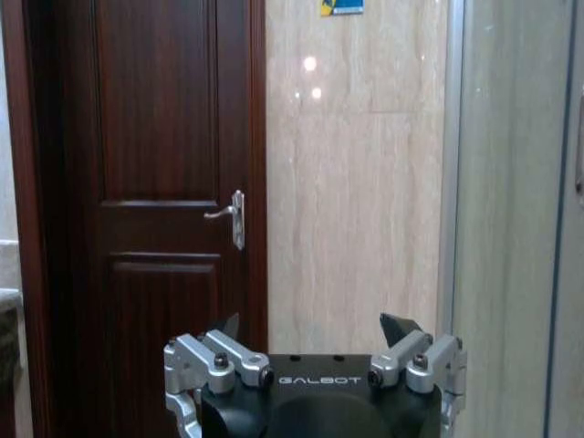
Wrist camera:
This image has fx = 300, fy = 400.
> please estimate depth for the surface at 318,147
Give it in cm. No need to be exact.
Depth: 87 cm.
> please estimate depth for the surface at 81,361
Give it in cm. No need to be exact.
Depth: 110 cm.
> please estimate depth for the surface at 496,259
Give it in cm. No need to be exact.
Depth: 65 cm.
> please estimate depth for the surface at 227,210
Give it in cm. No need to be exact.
Depth: 100 cm.
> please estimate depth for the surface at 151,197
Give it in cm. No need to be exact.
Depth: 103 cm.
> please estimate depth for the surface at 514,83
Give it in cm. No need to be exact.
Depth: 62 cm.
